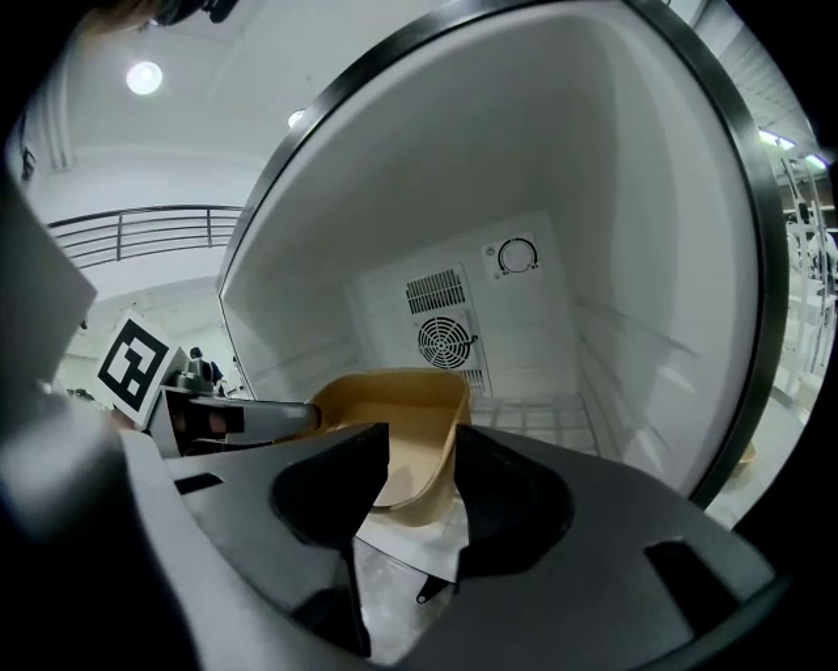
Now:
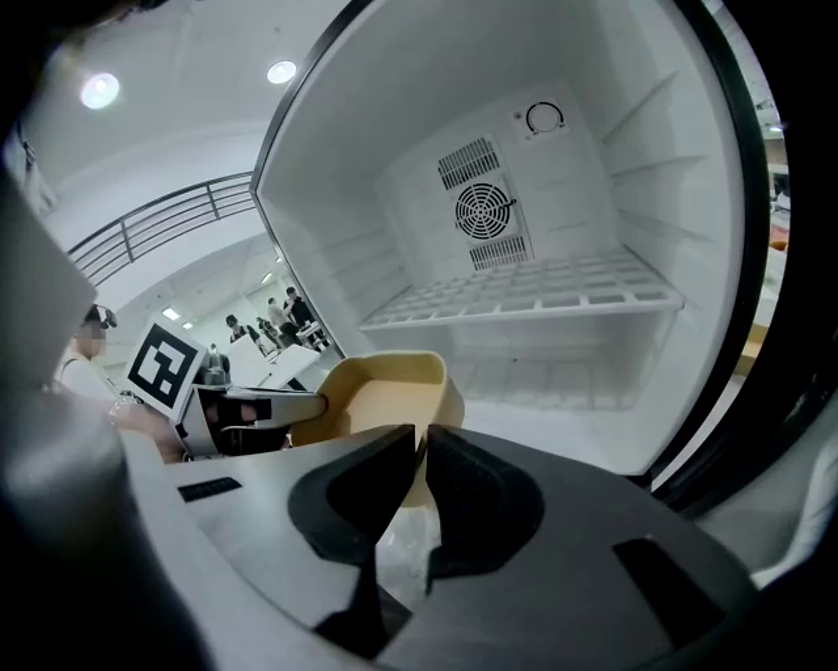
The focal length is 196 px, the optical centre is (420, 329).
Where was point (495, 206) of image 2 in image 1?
[456, 342]
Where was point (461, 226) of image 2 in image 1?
[422, 353]
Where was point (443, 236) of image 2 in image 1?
[404, 358]
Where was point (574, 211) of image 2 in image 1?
[534, 354]
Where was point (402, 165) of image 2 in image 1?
[372, 279]
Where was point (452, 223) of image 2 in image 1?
[414, 348]
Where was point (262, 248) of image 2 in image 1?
hidden
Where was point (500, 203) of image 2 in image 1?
[461, 340]
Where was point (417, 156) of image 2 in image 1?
[387, 274]
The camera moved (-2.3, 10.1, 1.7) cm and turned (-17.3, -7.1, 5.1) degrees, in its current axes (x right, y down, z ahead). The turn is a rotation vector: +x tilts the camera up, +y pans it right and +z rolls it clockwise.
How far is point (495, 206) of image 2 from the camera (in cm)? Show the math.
In image 1: (456, 342)
Lens distortion: too large to triangulate
Depth ≈ 23.5 cm
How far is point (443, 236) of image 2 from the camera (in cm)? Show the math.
In image 1: (404, 358)
Lens distortion: small
With the camera's turn undone = (404, 358) rotated by (17.3, 7.1, -5.1) degrees = (428, 299)
Disparity in y = 299 - 236 = 63 px
Pixels from centre = 299 - 329 = -30 px
Depth = (focal length × move down - pixels from centre × move ahead) / disparity = (196 × 10.1 - (-30) × 1.7) / 63 = (1979.6 - (-51)) / 63 = 2030.6 / 63 = 32.2 cm
